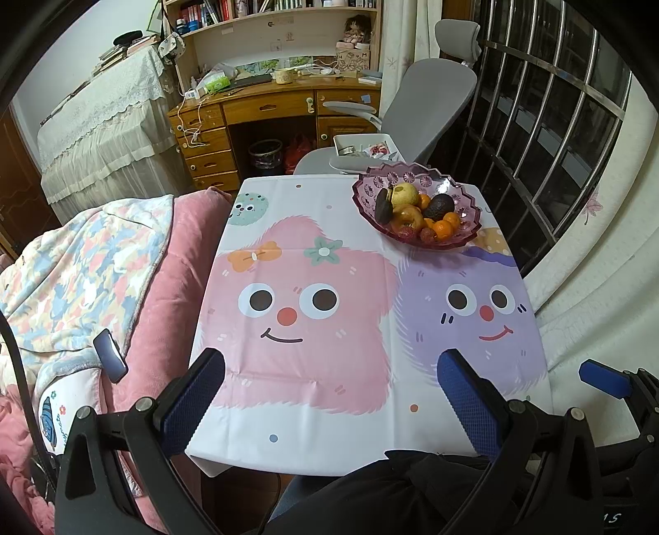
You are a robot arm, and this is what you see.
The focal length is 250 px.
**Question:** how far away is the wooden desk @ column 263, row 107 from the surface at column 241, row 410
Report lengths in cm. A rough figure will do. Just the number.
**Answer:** 133

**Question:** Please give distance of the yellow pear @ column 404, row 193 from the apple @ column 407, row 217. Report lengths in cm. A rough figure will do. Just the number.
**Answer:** 9

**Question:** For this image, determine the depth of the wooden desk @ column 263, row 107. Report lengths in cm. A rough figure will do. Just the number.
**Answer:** 106

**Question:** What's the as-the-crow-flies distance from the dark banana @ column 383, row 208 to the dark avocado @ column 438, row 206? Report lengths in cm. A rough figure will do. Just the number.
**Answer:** 16

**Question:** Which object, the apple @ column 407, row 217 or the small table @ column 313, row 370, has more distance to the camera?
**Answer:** apple

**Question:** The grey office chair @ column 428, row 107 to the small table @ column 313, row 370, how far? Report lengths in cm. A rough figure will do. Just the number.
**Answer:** 82

